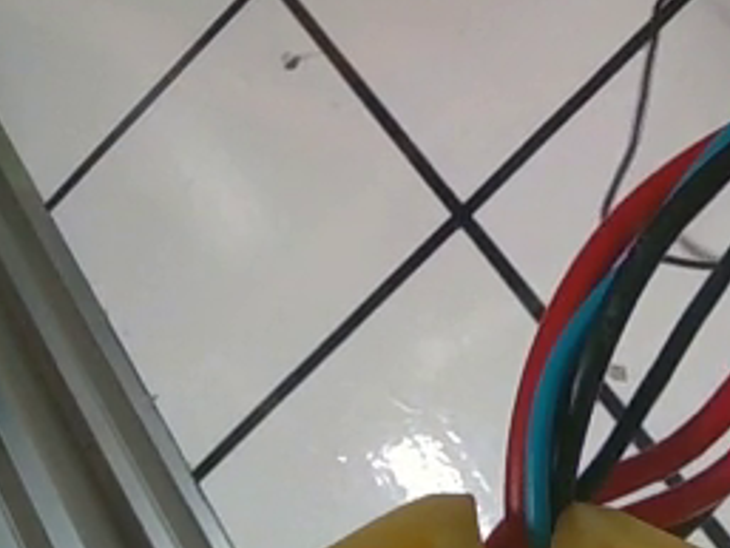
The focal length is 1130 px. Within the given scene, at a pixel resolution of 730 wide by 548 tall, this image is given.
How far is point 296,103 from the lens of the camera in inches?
12.04

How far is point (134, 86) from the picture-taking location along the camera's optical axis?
339mm

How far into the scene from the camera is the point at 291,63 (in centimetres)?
30.9

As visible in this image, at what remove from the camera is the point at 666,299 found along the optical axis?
24.3 cm

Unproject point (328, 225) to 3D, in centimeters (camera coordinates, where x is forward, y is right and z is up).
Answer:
(29.4, -0.9, 1.3)

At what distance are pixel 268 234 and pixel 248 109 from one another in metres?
0.037

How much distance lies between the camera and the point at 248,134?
31.3 centimetres

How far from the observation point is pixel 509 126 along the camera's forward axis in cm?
27.0

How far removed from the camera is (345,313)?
0.286 meters

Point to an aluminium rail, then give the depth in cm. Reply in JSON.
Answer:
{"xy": [58, 313], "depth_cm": 33.8}

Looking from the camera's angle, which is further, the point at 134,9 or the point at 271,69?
the point at 134,9

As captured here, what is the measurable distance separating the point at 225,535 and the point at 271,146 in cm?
10.1

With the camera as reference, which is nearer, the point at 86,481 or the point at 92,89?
the point at 86,481

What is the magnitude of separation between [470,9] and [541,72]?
1.10 inches

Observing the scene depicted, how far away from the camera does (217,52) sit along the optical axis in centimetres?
32.4

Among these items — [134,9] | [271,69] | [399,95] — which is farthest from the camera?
[134,9]

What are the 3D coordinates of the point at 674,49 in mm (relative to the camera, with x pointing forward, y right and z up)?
(251, 72, 52)

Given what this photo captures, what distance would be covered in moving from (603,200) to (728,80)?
1.54 inches
